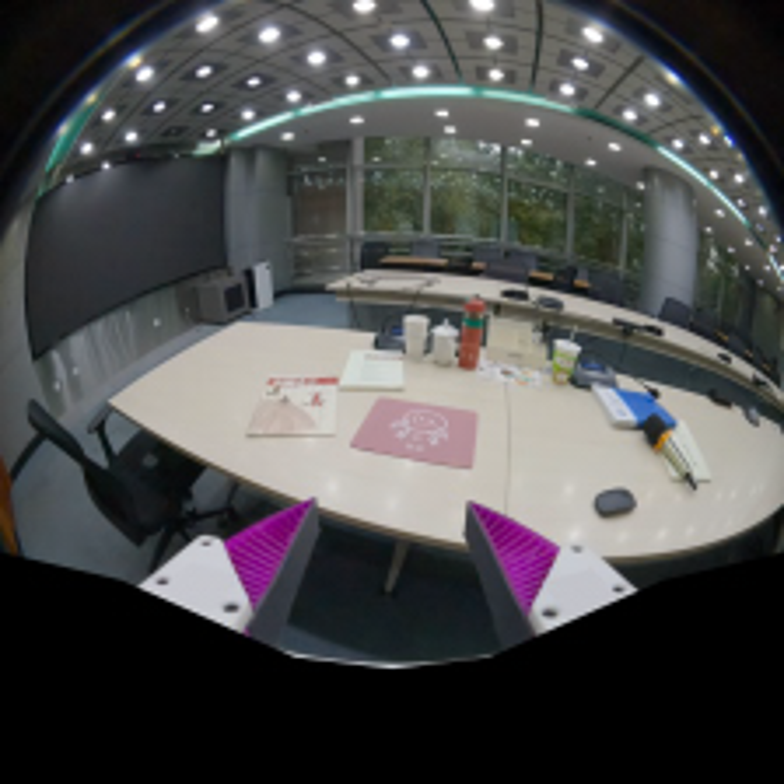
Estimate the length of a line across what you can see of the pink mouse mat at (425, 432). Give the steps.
Physical size ≈ 25.7 cm
Edge pixels: (365, 422), (475, 441)
Apparent size = √((475 - 365)² + (441 - 422)²) = 112 px
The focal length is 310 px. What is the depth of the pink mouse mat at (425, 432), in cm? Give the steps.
Depth = focal length × physical size / apparent size = 310 × 25.7 / 112 = 71.1 cm
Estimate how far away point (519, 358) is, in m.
1.002
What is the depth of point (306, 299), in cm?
483.8
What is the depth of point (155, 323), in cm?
319.4
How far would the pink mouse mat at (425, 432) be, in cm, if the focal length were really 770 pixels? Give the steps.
Depth = focal length × physical size / apparent size = 770 × 25.7 / 112 = 176.7 cm
